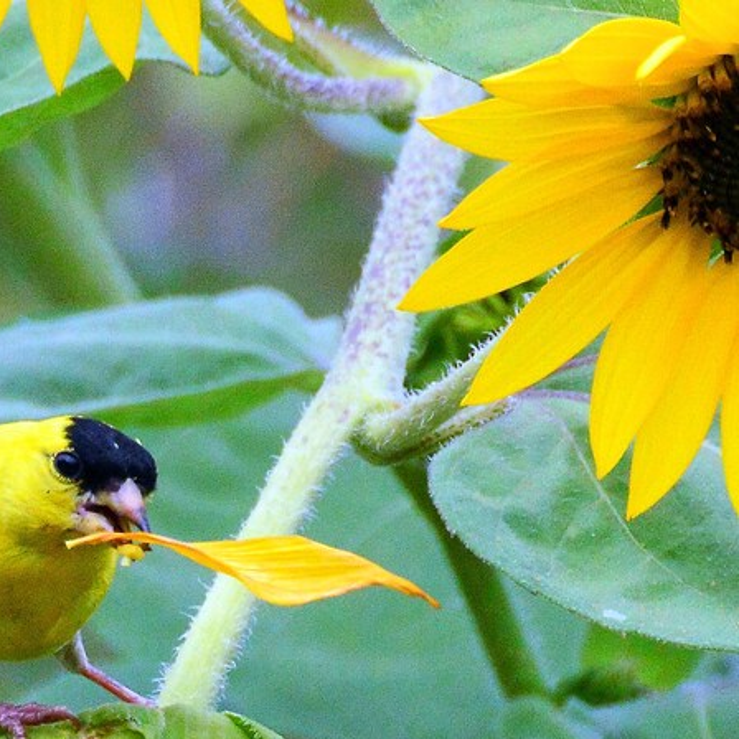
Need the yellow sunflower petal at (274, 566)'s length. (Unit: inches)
2.2 in.
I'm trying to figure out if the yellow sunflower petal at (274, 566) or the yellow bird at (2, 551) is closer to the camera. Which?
The yellow sunflower petal.
